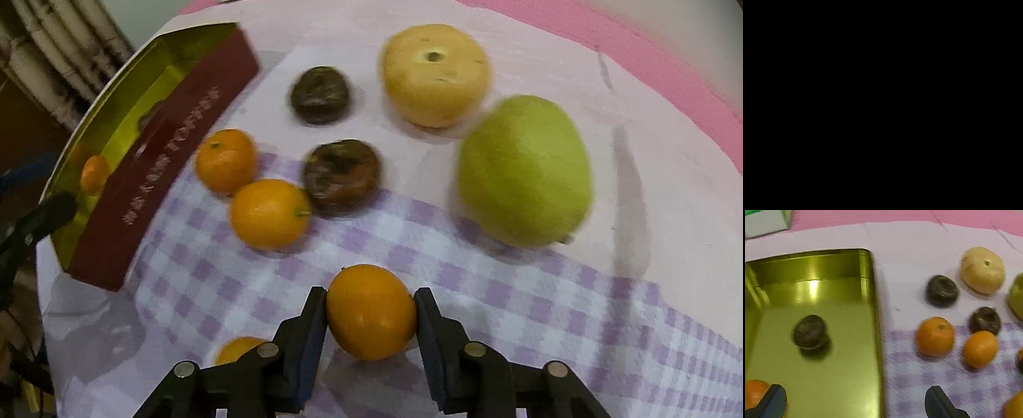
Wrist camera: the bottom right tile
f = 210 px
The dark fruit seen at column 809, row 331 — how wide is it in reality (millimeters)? 38 millimeters
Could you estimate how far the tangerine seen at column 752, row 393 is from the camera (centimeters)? 16.3 centimeters
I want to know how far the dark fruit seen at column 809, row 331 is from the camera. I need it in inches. 8.1 inches
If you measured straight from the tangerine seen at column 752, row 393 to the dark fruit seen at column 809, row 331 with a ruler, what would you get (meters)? 0.082 meters
